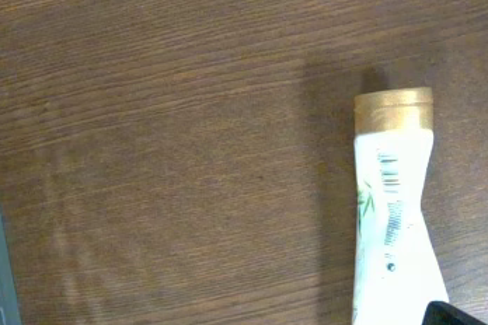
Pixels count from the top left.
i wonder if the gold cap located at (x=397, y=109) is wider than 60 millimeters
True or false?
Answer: False
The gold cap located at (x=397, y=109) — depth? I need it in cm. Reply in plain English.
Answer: The gold cap located at (x=397, y=109) lies at roughly 29.1 centimeters from the camera.
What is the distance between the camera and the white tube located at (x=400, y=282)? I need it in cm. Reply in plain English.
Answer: From the lens, the white tube located at (x=400, y=282) is about 29.7 centimeters away.
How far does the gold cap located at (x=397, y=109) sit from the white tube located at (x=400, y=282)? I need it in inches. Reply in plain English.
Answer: The direct distance between the white tube located at (x=400, y=282) and the gold cap located at (x=397, y=109) works out to 4.4 inches.
